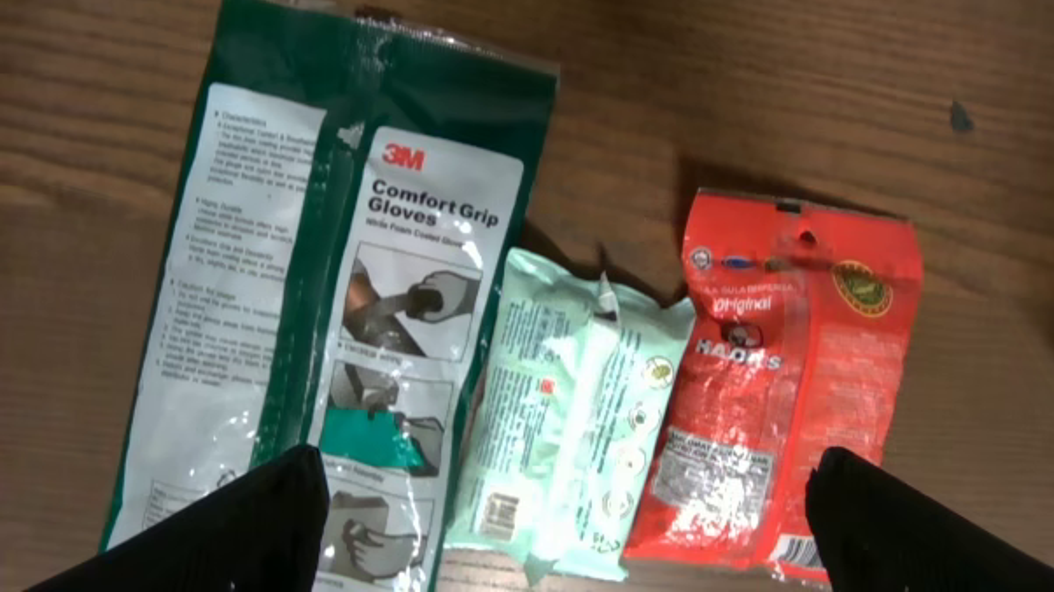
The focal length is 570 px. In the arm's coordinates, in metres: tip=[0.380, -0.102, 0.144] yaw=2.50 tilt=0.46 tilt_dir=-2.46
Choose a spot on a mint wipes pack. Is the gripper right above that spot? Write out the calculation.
Mint wipes pack: at (589, 344)
Spot straight below the gripper: (522, 360)
Gap right in the picture ~ 0.026 m
Gap up in the picture ~ 0.007 m
Picture right, in the arm's axes = (cos(yaw), sin(yaw)) = (cos(2.50), sin(2.50)) = (-0.801, 0.598)
Picture up, in the arm's axes = (-sin(yaw), cos(yaw)) = (-0.598, -0.801)
Move = gap right * picture right + gap up * picture up = 0.026 * (-0.801, 0.598) + 0.007 * (-0.598, -0.801) = (-0.025, 0.010) m
Goal = tip + move = (0.380, -0.102) + (-0.025, 0.010) = (0.355, -0.092) m
Length of the move = sqrt((-0.025)**2 + 0.010**2) = 0.027 m
Lined up (within 0.02 m)? 0.027 >= 0.02, so no
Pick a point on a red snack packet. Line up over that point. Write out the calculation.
Red snack packet: at (802, 270)
Spot straight below the gripper: (522, 360)
Gap right in the picture ~ 0.115 m
Gap up in the picture ~ 0.036 m
Picture right, in the arm's axes = (cos(yaw), sin(yaw)) = (cos(2.50), sin(2.50)) = (-0.801, 0.598)
Picture up, in the arm's axes = (-sin(yaw), cos(yaw)) = (-0.598, -0.801)
Move = gap right * picture right + gap up * picture up = 0.115 * (-0.801, 0.598) + 0.036 * (-0.598, -0.801) = (-0.114, 0.040) m
Goal = tip + move = (0.380, -0.102) + (-0.114, 0.040) = (0.266, -0.062) m
Length of the move = sqrt((-0.114)**2 + 0.040**2) = 0.121 m
Lined up to begin with (within 0.02 m)? 0.121 >= 0.02, so no
